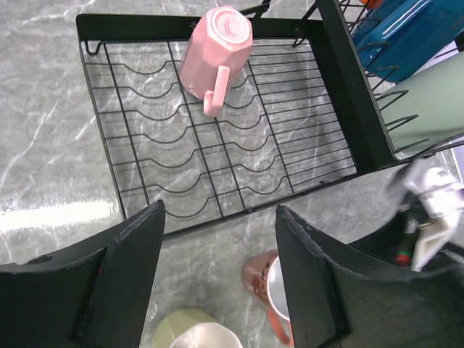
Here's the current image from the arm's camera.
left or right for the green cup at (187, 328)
left

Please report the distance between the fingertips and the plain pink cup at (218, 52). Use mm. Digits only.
244

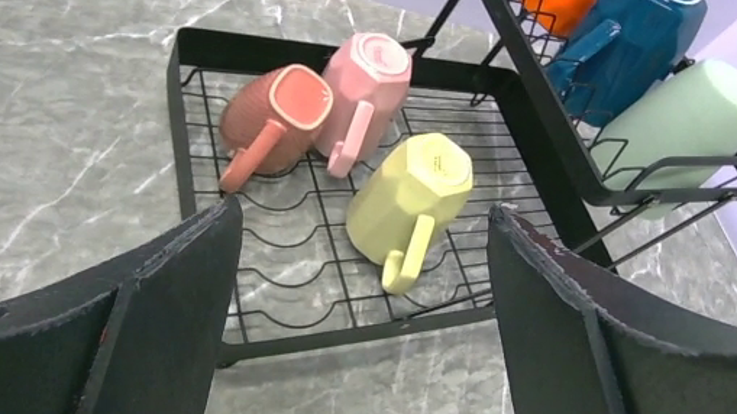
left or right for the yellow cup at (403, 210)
right

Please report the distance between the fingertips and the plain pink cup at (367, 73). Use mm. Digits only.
345

